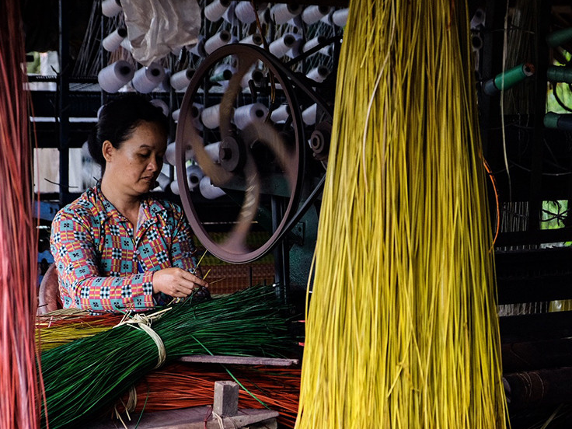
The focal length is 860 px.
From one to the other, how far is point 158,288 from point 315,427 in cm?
104

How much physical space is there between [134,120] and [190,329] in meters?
0.93

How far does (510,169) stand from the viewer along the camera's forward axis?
2504 mm

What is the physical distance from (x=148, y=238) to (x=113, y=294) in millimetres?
314

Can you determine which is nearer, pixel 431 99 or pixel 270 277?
pixel 431 99

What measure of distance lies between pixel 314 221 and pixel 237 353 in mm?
471

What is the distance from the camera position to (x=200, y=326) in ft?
7.16

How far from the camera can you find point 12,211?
1.36 m

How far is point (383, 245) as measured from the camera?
1.52 metres

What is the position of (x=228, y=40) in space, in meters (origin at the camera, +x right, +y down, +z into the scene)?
(-0.29, -0.89, 4.46)

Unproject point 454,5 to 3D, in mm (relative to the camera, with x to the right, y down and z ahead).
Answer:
(305, -379, 1553)

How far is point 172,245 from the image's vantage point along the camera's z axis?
116 inches

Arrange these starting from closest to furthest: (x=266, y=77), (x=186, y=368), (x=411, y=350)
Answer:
(x=411, y=350) → (x=186, y=368) → (x=266, y=77)

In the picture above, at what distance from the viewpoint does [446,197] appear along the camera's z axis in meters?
1.54

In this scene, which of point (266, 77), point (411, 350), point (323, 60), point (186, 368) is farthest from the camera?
point (323, 60)

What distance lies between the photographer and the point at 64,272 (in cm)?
272

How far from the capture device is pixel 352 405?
5.05 ft

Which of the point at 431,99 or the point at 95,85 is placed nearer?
the point at 431,99

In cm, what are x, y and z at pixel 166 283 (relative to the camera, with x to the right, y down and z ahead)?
(-34, 20, 250)

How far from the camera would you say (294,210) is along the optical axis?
204 cm

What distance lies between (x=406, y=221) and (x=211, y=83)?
10.2 ft

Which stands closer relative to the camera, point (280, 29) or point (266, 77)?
point (266, 77)

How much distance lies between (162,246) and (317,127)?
3.43 ft
